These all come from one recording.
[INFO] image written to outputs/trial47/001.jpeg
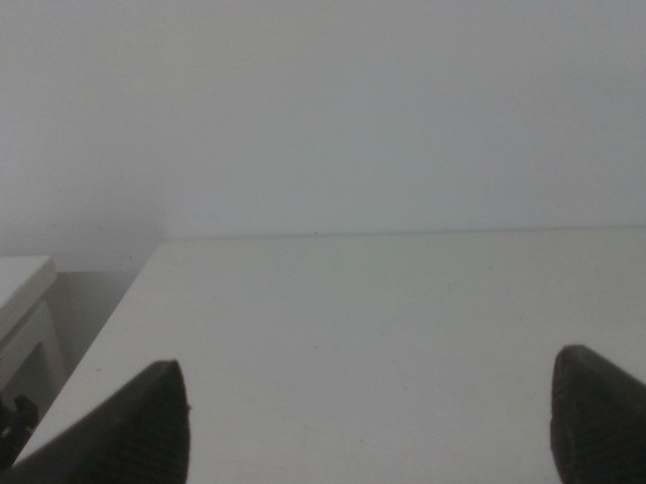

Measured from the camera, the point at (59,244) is 68.3 cm away.
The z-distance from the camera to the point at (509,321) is 48.7 cm.
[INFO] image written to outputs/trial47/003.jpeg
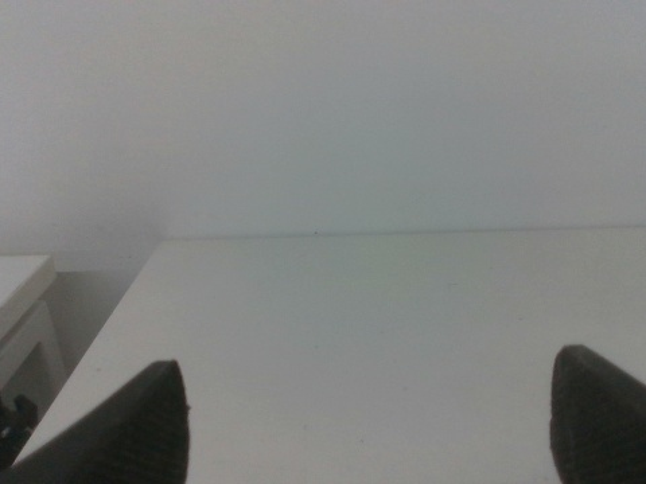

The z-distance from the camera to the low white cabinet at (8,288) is 59.1 cm.
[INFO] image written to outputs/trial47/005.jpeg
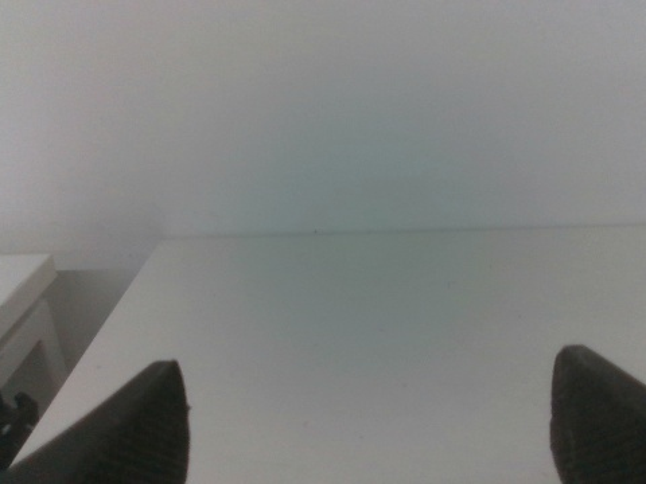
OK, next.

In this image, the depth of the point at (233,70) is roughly 59.3 cm.
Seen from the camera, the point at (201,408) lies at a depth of 42.0 cm.
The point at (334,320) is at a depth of 50.9 cm.
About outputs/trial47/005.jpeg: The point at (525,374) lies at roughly 42.6 cm from the camera.
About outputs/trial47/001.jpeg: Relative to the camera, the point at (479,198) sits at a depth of 62.8 cm.
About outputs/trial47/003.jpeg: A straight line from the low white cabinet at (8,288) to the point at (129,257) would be 12.9 cm long.
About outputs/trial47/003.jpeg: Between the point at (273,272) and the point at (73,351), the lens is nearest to the point at (273,272).
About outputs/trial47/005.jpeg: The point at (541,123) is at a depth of 59.5 cm.
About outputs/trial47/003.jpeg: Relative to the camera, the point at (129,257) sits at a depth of 68.7 cm.
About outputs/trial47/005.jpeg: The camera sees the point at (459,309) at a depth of 51.1 cm.
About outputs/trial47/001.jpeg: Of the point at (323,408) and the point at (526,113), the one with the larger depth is the point at (526,113).
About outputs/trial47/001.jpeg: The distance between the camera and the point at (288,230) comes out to 65.9 cm.
